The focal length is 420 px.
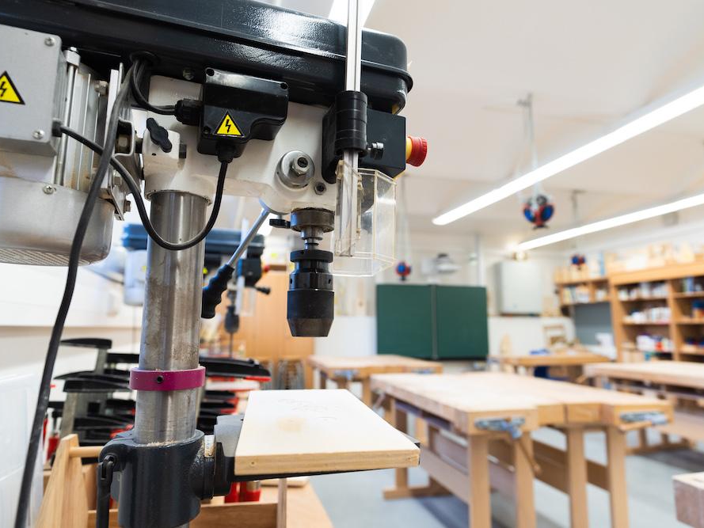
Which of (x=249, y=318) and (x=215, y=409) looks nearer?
(x=215, y=409)

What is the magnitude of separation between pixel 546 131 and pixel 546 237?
1455 millimetres

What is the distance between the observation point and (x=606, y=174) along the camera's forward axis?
490 cm

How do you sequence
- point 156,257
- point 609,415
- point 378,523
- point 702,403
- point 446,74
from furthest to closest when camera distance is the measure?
point 702,403, point 446,74, point 378,523, point 609,415, point 156,257

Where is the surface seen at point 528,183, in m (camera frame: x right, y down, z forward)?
(1.38, -0.63, 3.25)

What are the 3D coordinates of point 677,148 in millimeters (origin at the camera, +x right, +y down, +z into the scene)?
(3549, -1261, 4546)

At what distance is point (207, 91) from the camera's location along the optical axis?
0.50m

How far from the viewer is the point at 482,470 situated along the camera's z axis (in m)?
1.83

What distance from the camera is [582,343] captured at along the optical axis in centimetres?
739

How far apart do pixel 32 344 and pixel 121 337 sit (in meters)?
1.52

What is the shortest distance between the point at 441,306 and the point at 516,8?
4.63 metres

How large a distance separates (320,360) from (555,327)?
201 inches

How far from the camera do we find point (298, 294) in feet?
1.77

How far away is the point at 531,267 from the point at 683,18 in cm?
505

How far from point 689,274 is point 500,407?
194 inches

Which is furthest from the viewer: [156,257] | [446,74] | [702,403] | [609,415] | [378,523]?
[702,403]

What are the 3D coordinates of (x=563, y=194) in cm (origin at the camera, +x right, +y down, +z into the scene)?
(305, -100, 600)

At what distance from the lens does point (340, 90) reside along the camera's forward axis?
557mm

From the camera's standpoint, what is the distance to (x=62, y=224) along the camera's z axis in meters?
0.45

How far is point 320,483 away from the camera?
10.1 feet

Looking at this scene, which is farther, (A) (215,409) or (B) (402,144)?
(A) (215,409)

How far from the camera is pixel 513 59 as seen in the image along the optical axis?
288 centimetres

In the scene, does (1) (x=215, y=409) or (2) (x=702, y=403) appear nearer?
(1) (x=215, y=409)
